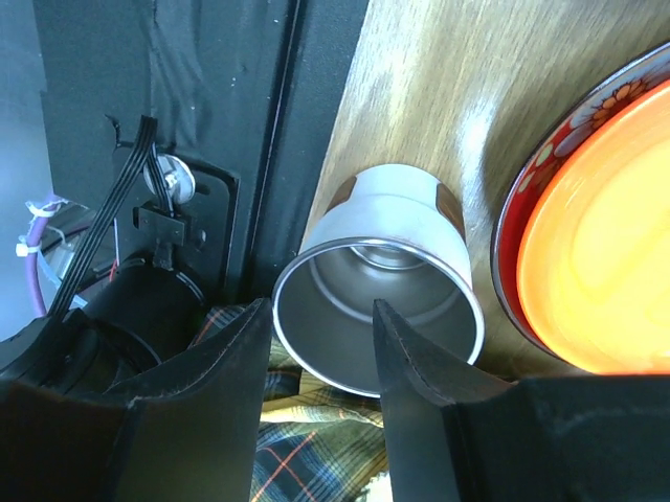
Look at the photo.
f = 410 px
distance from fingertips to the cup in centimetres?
3.9 cm
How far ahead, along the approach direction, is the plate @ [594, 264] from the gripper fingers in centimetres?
2.6 cm
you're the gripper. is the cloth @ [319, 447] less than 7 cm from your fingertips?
No
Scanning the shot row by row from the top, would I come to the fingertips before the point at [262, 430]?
Yes
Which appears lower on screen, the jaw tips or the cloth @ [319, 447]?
The cloth @ [319, 447]
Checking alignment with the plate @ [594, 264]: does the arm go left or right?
Right
